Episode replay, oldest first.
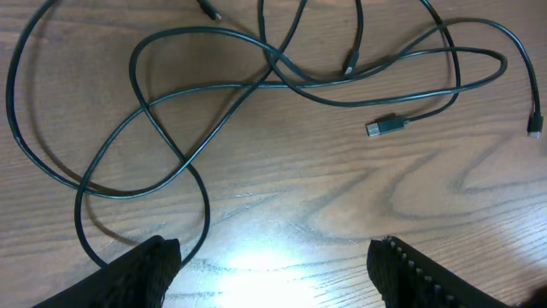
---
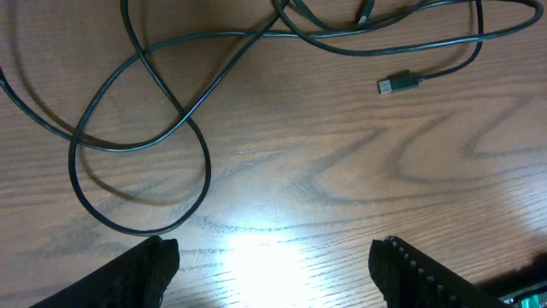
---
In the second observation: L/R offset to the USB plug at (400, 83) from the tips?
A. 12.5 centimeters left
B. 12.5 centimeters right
B
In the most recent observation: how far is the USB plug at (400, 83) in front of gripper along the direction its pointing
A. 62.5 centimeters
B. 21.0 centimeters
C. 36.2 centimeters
B
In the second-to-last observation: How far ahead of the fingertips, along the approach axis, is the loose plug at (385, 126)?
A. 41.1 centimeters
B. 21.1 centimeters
B
